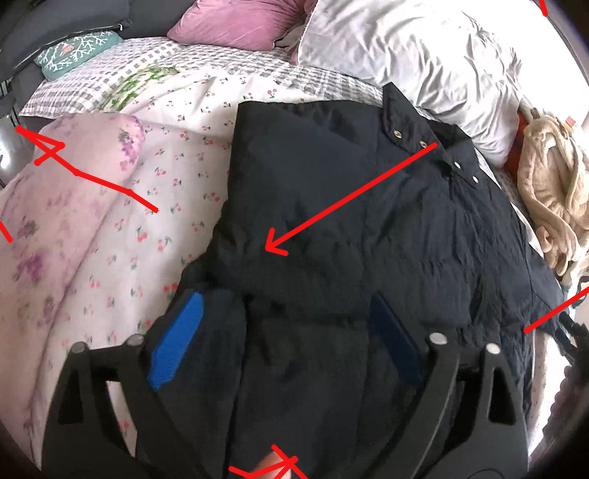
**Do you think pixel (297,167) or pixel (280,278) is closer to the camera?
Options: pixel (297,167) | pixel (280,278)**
pixel (280,278)

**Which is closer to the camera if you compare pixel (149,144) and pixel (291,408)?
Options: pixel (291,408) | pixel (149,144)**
pixel (291,408)

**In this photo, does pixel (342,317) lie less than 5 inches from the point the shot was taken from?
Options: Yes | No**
No

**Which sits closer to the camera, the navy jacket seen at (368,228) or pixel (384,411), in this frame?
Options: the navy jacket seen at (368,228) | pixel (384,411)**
pixel (384,411)

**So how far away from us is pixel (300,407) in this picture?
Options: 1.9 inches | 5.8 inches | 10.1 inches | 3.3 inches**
5.8 inches

